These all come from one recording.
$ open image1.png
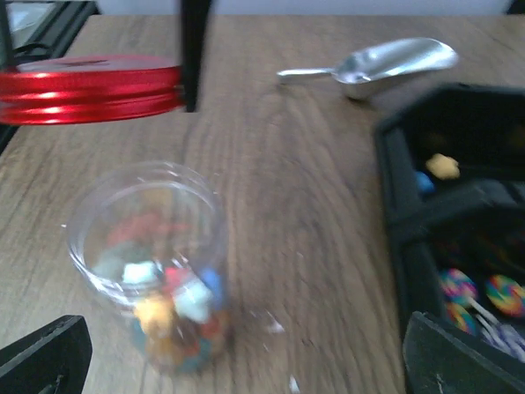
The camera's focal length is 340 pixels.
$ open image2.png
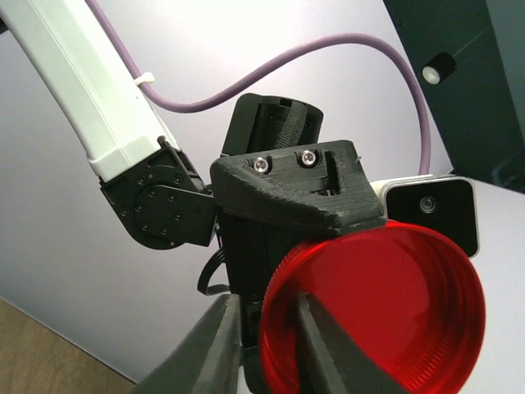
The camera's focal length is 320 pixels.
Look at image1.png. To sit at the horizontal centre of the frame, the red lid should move right.
